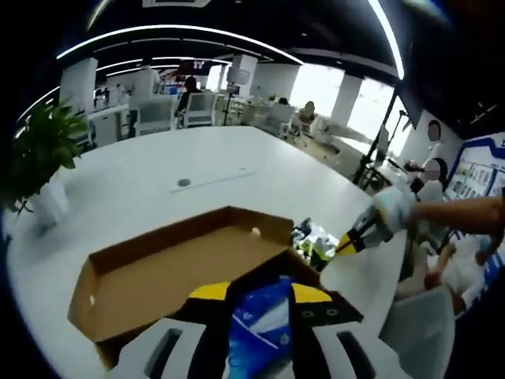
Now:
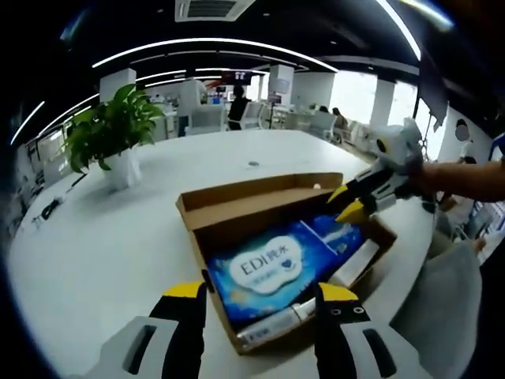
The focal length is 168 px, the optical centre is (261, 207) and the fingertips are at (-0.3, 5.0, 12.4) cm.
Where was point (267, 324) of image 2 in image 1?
out of view
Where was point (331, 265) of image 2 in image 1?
[266, 363]
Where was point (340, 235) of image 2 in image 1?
[281, 324]
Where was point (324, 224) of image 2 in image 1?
[257, 303]
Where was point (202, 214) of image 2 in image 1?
[113, 282]
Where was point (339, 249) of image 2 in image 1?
[281, 341]
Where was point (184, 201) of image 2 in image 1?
[94, 263]
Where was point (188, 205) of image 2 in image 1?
[99, 267]
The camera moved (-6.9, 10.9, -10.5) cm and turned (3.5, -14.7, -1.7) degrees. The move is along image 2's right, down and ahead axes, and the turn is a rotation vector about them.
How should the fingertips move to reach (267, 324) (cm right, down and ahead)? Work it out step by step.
Match in image 1: out of view, so can't triangulate
Depth by eye ≈ 16.4 cm
Right of the camera ≈ 0.7 cm
Down from the camera ≈ 13.8 cm
From the fingertips = (right, down, depth) - fingertips = (0.7, 13.8, 16.4) - (-0.3, 5.0, 12.4) = (1.0, 8.8, 4.0) cm
Between the fingers? no
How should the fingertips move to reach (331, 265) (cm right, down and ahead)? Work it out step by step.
Match in image 1: (266, 363)
Lens distortion: too large to triangulate
Depth by eye ≈ 22.5 cm
Right of the camera ≈ 10.5 cm
Down from the camera ≈ 8.7 cm
From the fingertips = (right, down, depth) - fingertips = (10.5, 8.7, 22.5) - (-0.3, 5.0, 12.4) = (10.8, 3.7, 10.1) cm
Between the fingers? no
